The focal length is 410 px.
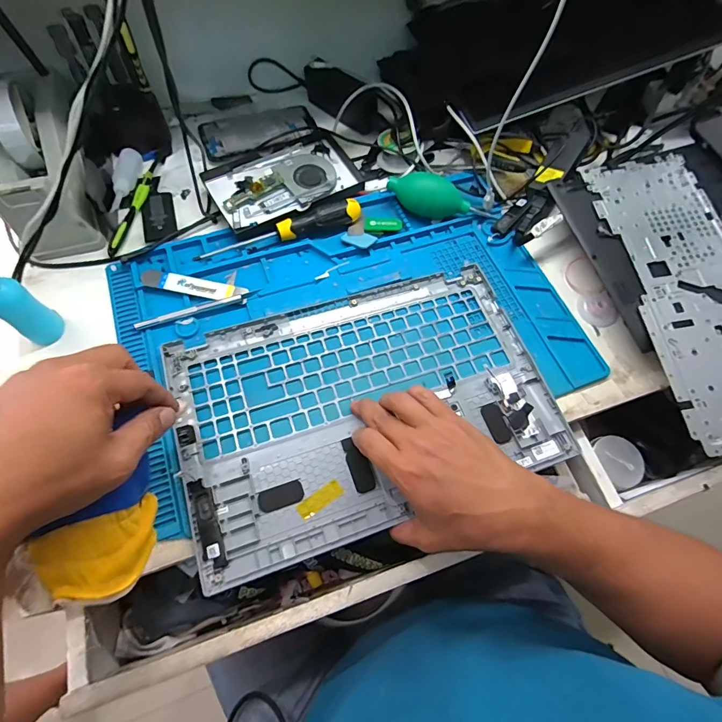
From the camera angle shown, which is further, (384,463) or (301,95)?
(301,95)

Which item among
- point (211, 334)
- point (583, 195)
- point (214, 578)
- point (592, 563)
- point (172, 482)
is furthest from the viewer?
point (583, 195)

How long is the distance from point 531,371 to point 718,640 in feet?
0.811

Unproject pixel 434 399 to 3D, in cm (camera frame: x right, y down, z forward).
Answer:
(6.4, 3.4, 35.4)

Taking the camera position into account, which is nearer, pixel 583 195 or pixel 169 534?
pixel 169 534

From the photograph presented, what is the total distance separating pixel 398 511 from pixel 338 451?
3.01 inches

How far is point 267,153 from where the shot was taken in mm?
518

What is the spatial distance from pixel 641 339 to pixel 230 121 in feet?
1.927

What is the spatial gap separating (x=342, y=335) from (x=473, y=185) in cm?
29.4

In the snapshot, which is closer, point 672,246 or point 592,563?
point 592,563

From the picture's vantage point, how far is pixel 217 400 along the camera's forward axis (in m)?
0.399

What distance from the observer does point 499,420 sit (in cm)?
40.3

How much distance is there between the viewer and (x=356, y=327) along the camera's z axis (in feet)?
1.458

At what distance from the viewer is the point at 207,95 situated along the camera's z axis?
1.914 feet

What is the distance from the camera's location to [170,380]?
0.402 meters

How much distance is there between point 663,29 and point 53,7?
0.772 m

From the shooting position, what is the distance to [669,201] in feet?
1.589

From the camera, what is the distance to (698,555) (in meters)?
0.316

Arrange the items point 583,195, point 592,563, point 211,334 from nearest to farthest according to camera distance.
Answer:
point 592,563
point 211,334
point 583,195

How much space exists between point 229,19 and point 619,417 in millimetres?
710

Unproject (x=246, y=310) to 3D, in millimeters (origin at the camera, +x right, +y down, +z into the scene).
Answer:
(-125, -55, 441)

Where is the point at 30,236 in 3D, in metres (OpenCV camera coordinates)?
(-0.335, -0.126, 0.410)

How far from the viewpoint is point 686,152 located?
513 millimetres
